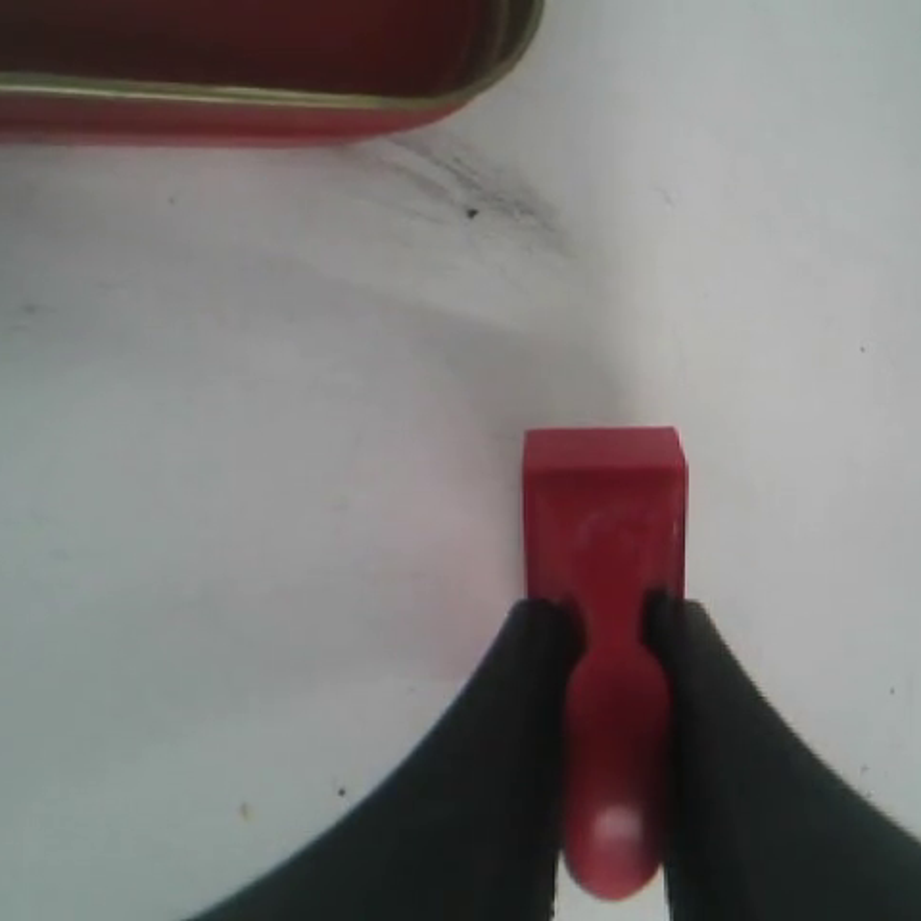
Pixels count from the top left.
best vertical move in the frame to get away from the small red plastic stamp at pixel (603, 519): down
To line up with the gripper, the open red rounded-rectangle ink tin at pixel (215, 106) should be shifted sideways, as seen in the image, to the right.
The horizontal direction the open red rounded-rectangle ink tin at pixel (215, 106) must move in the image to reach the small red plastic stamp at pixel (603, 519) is right.
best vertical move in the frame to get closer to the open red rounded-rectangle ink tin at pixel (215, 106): up
